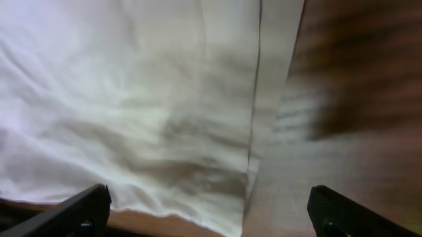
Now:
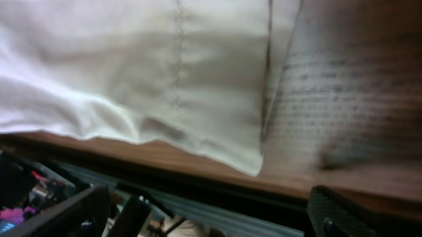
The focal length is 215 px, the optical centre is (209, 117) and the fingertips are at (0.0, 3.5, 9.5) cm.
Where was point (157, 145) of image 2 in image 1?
[174, 219]
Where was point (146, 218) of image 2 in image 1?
out of view
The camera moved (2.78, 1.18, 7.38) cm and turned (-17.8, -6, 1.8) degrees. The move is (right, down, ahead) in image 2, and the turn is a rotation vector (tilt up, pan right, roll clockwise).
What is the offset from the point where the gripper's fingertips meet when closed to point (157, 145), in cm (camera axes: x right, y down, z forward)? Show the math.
Match in image 1: (174, 219)
Lens distortion: small
Corrected for the turn = (174, 219) rotated by (17.8, 6, -1.8) degrees = (201, 146)
Disparity in x = 201 − 157 = 44 px
Pixels from centre = 201 − 209 = -8 px
Depth = (focal length × move right − pixels from centre × move ahead) ÷ disparity = (215 × 2.78 − (-8) × 7.38) ÷ 44 = (597.7 − (-59.04)) ÷ 44 = 656.74 ÷ 44 = 14.9 cm
Right of the camera = (x − centre x) × depth ÷ focal length = (157 − 209) × 14.9 ÷ 215 = -3.6 cm
Down from the camera = (y − centre y) × depth ÷ focal length = (145 − 117) × 14.9 ÷ 215 = 1.9 cm
Offset = (right, down, depth) − fingertips = (-3.6, 1.9, 14.9) − (0.0, 3.5, 9.5) = (-3.6, -1.6, 5.4) cm
Is that point where the fingertips would close? no
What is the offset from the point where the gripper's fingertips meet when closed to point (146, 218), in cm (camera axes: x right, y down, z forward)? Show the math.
Match in image 1: out of view, so can't triangulate
Depth by eye ≈ 20.3 cm
Right of the camera = (x − centre x) × depth ÷ focal length = (146 − 209) × 20.3 ÷ 215 = -5.9 cm
Down from the camera = (y − centre y) × depth ÷ focal length = (218 − 117) × 20.3 ÷ 215 = 9.5 cm
Offset = (right, down, depth) − fingertips = (-5.9, 9.5, 20.3) − (0.0, 3.5, 9.5) = (-5.9, 6.0, 10.8) cm
Is that point where the fingertips would close? no
